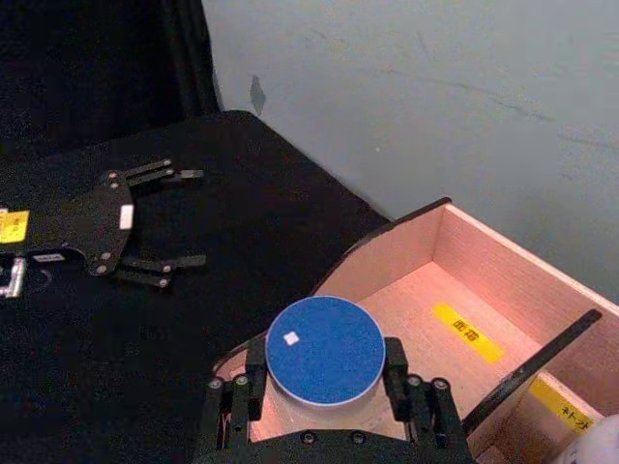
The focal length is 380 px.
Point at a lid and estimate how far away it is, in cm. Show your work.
Location: (326, 349)
Edges: (265, 351), (385, 351)
Size in pixels = 385 - 265 = 120 px
Physical size ≈ 4.7 cm
Distance = focal length × physical size / size in pixels = 380 × 4.7 / 120 = 14.9 cm
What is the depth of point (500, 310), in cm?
25.4
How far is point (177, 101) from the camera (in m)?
0.834
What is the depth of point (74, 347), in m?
0.351
